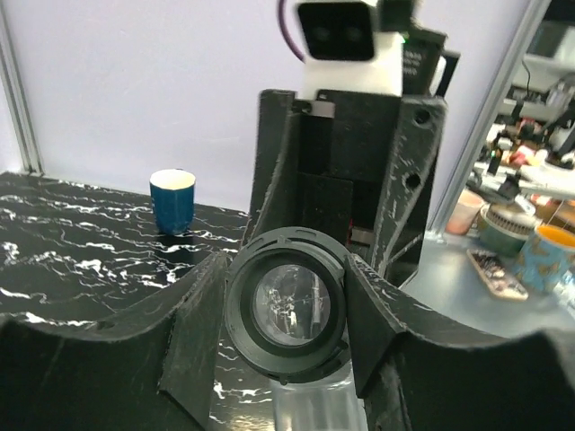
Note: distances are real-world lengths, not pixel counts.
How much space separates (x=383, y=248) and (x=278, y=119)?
0.095m

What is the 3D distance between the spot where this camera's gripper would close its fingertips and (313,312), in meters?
0.024

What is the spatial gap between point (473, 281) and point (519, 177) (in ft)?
2.313

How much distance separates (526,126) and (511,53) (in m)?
0.689

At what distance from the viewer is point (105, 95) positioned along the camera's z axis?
0.776m

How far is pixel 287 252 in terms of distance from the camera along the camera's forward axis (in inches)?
5.72

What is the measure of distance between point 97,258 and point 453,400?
2.164 feet

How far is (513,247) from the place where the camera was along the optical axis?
75.4 cm

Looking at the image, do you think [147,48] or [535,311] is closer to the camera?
[535,311]

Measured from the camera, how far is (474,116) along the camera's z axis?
741 mm

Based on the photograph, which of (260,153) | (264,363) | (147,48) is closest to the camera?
(264,363)

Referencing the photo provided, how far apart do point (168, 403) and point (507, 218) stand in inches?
33.86

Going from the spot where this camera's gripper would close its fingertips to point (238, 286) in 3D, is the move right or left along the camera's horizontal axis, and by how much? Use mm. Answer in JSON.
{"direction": "left", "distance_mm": 19}

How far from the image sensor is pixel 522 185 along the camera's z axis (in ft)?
3.828

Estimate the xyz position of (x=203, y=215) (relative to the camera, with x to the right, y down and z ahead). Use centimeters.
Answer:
(-18.9, -0.8, 77.9)

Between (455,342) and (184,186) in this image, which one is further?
(184,186)

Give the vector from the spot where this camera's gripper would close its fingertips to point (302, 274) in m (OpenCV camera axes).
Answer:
(0.008, 0.005, 0.005)

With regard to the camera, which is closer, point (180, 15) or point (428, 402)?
point (428, 402)

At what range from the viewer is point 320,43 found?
19.5 cm

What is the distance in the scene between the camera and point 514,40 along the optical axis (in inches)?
25.98

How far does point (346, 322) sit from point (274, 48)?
0.675 meters

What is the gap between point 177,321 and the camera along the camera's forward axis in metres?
0.083

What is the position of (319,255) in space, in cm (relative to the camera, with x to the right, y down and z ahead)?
(1.3, 1.5, 14.4)

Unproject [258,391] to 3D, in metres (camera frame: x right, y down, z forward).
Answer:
(-0.039, 0.221, 0.444)

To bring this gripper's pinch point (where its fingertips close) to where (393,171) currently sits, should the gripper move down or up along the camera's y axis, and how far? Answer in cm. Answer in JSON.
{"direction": "up", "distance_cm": 4.4}

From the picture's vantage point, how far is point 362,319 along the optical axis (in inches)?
4.51

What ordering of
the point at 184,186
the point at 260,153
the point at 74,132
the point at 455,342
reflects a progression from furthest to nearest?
1. the point at 74,132
2. the point at 184,186
3. the point at 260,153
4. the point at 455,342
